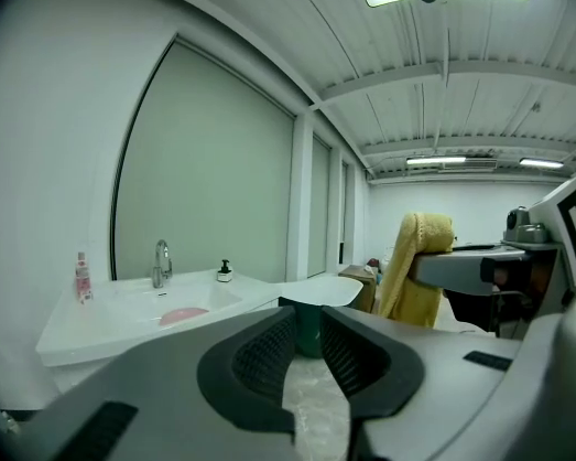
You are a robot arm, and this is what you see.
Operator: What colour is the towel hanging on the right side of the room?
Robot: The towel is yellow.
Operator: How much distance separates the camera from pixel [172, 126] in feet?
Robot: 3.0 ft.
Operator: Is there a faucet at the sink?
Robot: Yes, there is a shiny metal faucet at the sink.
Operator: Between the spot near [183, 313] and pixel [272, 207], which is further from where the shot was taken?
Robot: Pixel [272, 207].
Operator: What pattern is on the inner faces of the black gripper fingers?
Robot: Rows of ridges
